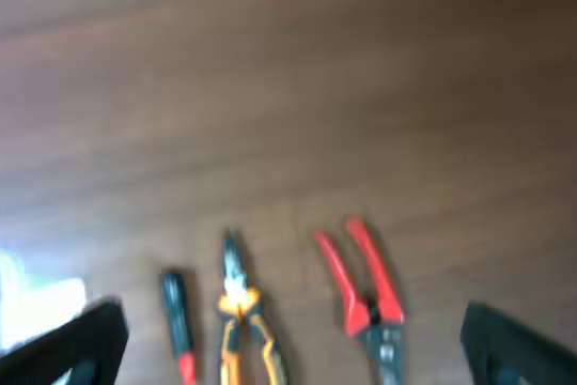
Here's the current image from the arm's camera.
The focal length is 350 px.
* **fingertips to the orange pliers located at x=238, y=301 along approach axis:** 16 cm
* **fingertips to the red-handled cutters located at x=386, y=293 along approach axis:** 17 cm
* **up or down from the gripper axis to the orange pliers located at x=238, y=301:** down
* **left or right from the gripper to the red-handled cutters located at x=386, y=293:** right
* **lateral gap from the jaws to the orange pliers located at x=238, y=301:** left: 5 cm
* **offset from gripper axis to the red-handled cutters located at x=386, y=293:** right: 8 cm, then down: 14 cm
